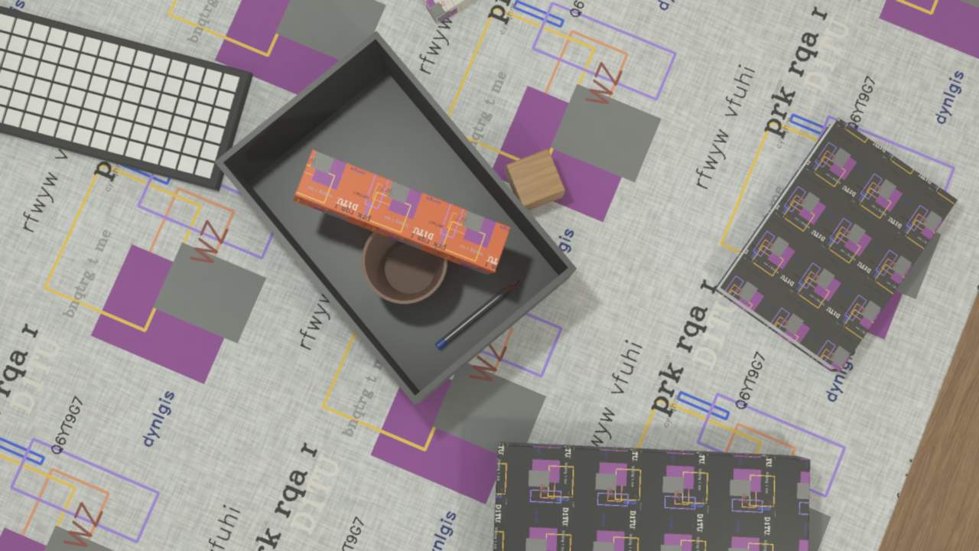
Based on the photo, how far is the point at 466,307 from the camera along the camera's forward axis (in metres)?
1.209

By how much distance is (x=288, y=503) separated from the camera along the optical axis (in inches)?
47.02

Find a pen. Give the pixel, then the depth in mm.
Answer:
(475, 316), 1199 mm

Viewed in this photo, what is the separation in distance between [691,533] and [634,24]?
533 mm

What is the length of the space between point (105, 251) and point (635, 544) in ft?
2.053

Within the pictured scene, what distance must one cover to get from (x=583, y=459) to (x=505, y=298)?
7.40 inches

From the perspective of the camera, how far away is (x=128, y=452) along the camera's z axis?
1.199m

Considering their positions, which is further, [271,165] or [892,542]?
[892,542]

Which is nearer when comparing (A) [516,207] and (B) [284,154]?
(A) [516,207]

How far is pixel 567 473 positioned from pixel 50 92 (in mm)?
669

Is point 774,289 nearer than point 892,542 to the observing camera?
Yes

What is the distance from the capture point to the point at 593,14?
1.239 m

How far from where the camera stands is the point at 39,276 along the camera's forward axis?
121.4 cm

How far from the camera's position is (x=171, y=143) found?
47.61 inches

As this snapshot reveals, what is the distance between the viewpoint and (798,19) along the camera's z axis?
1239mm

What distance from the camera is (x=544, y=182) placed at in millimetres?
1176

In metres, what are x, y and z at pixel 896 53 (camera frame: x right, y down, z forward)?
(0.436, -0.237, 1.236)

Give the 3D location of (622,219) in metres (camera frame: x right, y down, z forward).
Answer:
(0.140, -0.059, 1.220)

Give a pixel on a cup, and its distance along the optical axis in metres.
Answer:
[401, 269], 1.208 metres
